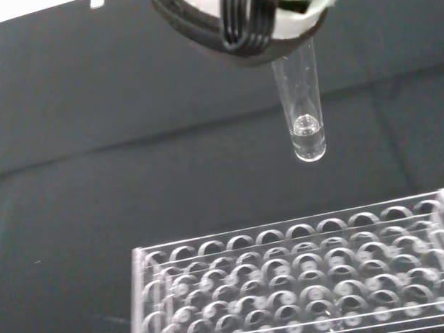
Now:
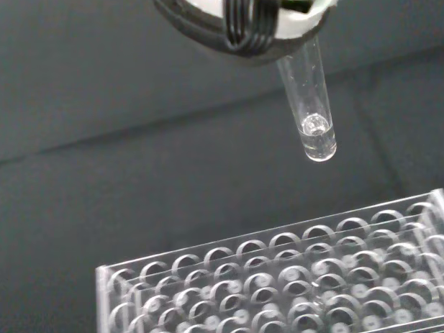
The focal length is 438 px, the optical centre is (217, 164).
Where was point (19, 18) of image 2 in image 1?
[70, 33]
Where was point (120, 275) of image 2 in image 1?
[153, 258]
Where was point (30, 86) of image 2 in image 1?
[78, 93]
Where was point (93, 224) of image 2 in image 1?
[131, 216]
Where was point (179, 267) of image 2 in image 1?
[206, 254]
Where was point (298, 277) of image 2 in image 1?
[314, 268]
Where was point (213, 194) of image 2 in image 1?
[238, 191]
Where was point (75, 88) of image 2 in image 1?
[118, 95]
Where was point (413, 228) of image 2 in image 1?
[423, 225]
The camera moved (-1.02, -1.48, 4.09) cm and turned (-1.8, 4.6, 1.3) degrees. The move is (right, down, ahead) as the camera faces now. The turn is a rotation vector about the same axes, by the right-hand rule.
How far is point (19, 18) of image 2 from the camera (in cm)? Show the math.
Same point in image 1: (70, 33)
Lens distortion: small
Without the rotation = (70, 33) rotated by (1.8, -4.6, -1.3) degrees = (25, 17)
Parallax in x = 25 − 19 = 6 px, too small to triangulate
Depth ≈ 63.4 cm
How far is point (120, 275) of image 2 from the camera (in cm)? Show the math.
Same point in image 1: (153, 258)
Lens distortion: small
Without the rotation = (153, 258) rotated by (1.8, -4.6, -1.3) degrees = (119, 247)
Parallax in y = 247 − 275 = -28 px
Pixels from centre = 247 − 164 = 83 px
Depth = (focal length × move down − pixels from centre × move ahead) / parallax = (438 × (-1.48) − 83 × 4.09) / (-28) = (-648.24 − 339.47) / (-28) = -987.71 / (-28) = 35.3 cm
